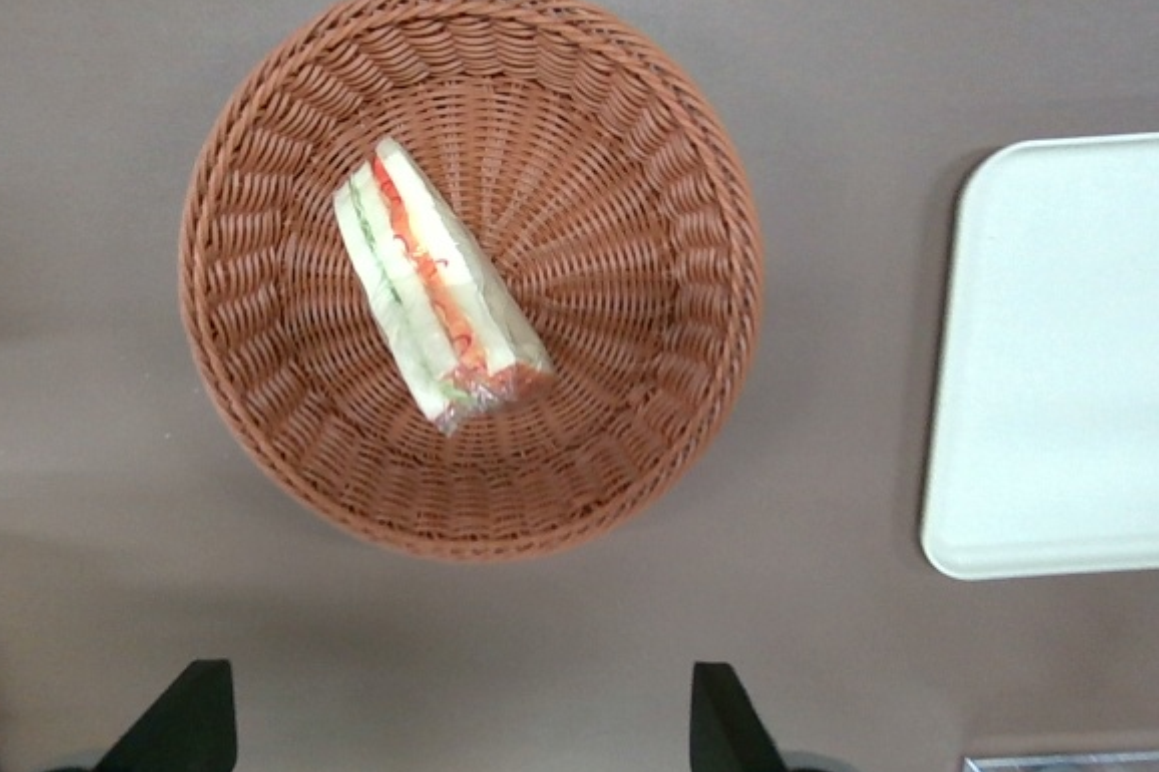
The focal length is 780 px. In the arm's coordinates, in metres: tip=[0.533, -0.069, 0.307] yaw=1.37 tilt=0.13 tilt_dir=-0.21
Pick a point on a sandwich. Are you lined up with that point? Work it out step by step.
Sandwich: at (432, 291)
Where the gripper would land: (503, 359)
Error right in the picture ≈ -0.028 m
Error up in the picture ≈ 0.052 m
Picture right, in the arm's axes = (cos(yaw), sin(yaw)) = (cos(1.37), sin(1.37)) = (0.199, 0.980)
Picture up, in the arm's axes = (-sin(yaw), cos(yaw)) = (-0.980, 0.199)
Move = error right × picture right + error up × picture up = -0.028 × (0.199, 0.980) + 0.052 × (-0.980, 0.199) = (-0.057, -0.017) m
New position = tip + move = (0.533, -0.069) + (-0.057, -0.017) = (0.476, -0.086) m
Length of the move = √((-0.057)² + (-0.017)²) = 0.059 m
Lined up (within 0.02 m)? 0.059 ≥ 0.02, so no
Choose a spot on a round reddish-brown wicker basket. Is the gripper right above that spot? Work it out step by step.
Round reddish-brown wicker basket: at (682, 171)
Where the gripper would land: (503, 359)
Error right in the picture ≈ 0.091 m
Error up in the picture ≈ 0.103 m
Picture right, in the arm's axes = (cos(yaw), sin(yaw)) = (cos(1.37), sin(1.37)) = (0.199, 0.980)
Picture up, in the arm's axes = (-sin(yaw), cos(yaw)) = (-0.980, 0.199)
Move = error right × picture right + error up × picture up = 0.091 × (0.199, 0.980) + 0.103 × (-0.980, 0.199) = (-0.083, 0.110) m
New position = tip + move = (0.533, -0.069) + (-0.083, 0.110) = (0.450, 0.041) m
Length of the move = √((-0.083)² + 0.110²) = 0.138 m
Lined up (within 0.02 m)? 0.138 ≥ 0.02, so no
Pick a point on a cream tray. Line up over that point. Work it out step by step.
Cream tray: at (1065, 353)
Where the gripper would land: (503, 359)
Error right in the picture ≈ 0.330 m
Error up in the picture ≈ 0.001 m
Picture right, in the arm's axes = (cos(yaw), sin(yaw)) = (cos(1.37), sin(1.37)) = (0.199, 0.980)
Picture up, in the arm's axes = (-sin(yaw), cos(yaw)) = (-0.980, 0.199)
Move = error right × picture right + error up × picture up = 0.330 × (0.199, 0.980) + 0.001 × (-0.980, 0.199) = (0.065, 0.324) m
New position = tip + move = (0.533, -0.069) + (0.065, 0.324) = (0.598, 0.255) m
Length of the move = √(0.065² + 0.324²) = 0.330 m
Already lined up (within 0.02 m)? 0.330 ≥ 0.02, so no
